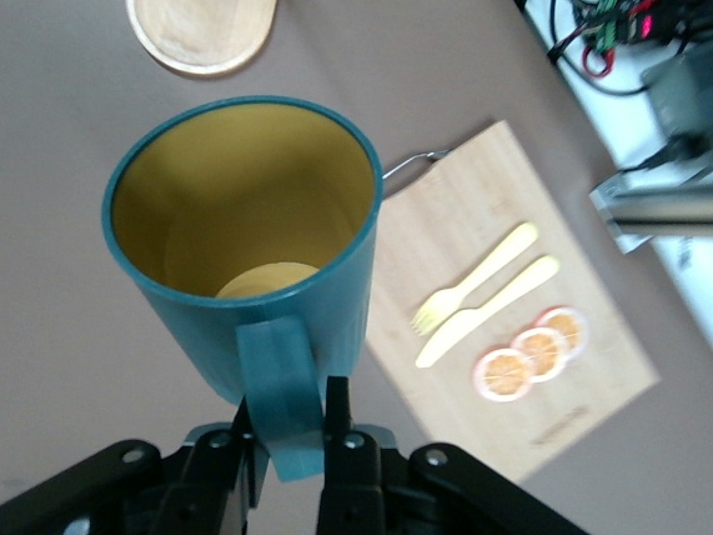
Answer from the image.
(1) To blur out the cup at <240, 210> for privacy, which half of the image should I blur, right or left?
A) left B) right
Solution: A
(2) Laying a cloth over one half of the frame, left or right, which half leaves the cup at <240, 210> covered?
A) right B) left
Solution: B
